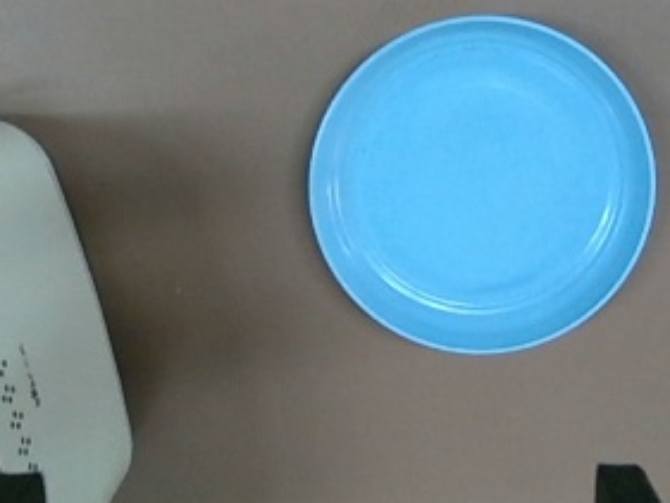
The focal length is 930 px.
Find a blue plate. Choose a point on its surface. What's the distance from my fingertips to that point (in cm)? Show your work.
Where the fingertips would meet: at (328, 488), depth ≈ 16.4 cm
Blue plate: at (485, 182), depth ≈ 54.8 cm
Forward = object depth - fingertip depth = 54.8 - 16.4 = 38.4 cm
Right of the fingertips ≈ 6.9 cm
Down from the fingertips ≈ -3.7 cm
Distance = √(forward² + right² + down²) = √(38.4² + 6.9² + (-3.7)²) = 39.2 cm
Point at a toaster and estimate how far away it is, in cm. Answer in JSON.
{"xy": [25, 272], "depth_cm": 46.7}
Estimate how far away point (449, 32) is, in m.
0.527
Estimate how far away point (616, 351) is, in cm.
57.1
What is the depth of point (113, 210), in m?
0.560
